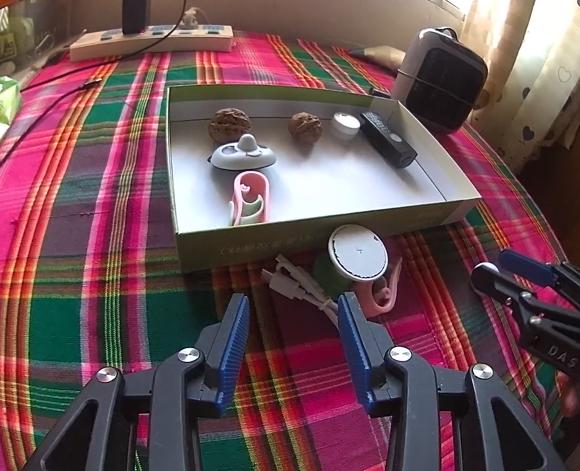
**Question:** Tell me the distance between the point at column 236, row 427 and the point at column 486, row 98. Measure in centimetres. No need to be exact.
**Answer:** The straight-line distance between the point at column 236, row 427 and the point at column 486, row 98 is 63 cm.

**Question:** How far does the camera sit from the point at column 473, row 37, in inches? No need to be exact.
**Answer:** The point at column 473, row 37 is at a depth of 16 in.

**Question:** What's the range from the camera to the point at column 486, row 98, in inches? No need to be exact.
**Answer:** In this image, the depth of the point at column 486, row 98 is roughly 16 in.

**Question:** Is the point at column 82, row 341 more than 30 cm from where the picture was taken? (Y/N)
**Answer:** N.

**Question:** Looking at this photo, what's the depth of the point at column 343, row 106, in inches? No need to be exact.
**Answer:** The camera is separated from the point at column 343, row 106 by 10 in.

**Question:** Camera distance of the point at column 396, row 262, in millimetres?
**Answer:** The z-distance from the camera to the point at column 396, row 262 is 166 mm.

